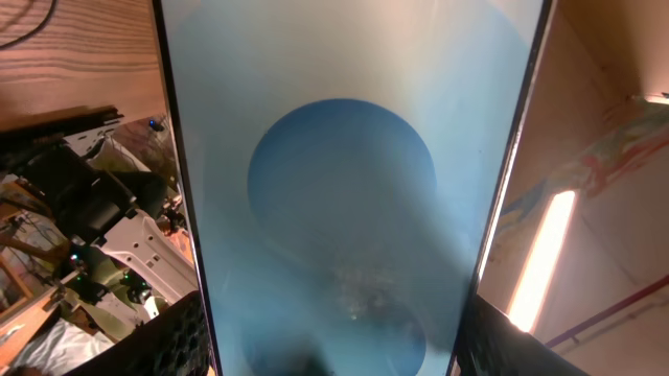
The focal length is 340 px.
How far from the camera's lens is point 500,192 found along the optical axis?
75 mm

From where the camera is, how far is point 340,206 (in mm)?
77

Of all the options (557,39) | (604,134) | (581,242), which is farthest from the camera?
(581,242)

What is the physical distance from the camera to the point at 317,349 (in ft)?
0.313

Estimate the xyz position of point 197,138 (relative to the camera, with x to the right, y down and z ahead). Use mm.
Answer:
(-29, -11, 72)

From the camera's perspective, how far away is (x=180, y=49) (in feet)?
0.211

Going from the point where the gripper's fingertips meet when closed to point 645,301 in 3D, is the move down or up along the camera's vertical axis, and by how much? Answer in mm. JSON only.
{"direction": "down", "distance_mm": 622}

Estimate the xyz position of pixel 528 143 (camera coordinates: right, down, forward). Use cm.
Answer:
(48.6, -11.4, 84.7)

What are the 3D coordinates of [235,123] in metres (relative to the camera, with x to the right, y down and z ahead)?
(-0.021, -0.014, 0.070)

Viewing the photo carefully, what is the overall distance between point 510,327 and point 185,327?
0.072 meters

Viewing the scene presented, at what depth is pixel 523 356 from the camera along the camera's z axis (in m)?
0.061

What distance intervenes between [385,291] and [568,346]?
2.669m

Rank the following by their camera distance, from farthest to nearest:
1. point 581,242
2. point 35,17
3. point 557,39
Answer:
1. point 581,242
2. point 557,39
3. point 35,17

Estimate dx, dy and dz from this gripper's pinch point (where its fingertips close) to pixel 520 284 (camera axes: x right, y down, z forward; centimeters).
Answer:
(112.2, 54.7, 194.5)

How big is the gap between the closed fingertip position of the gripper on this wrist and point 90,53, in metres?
0.459

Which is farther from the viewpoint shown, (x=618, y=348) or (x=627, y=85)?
(x=618, y=348)

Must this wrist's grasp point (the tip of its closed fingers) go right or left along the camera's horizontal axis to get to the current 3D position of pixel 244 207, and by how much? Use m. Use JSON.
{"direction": "left", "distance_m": 0.020}

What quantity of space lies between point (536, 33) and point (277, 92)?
50 millimetres

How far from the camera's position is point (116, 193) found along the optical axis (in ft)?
1.429

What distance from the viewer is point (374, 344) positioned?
0.095 meters

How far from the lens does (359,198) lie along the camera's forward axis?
76mm

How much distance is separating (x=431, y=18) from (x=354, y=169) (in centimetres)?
3.2

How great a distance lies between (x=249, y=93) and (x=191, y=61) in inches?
0.48

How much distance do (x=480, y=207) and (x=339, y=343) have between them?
5.4 cm

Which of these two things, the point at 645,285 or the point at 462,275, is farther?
the point at 645,285

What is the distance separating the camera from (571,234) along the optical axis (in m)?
2.298
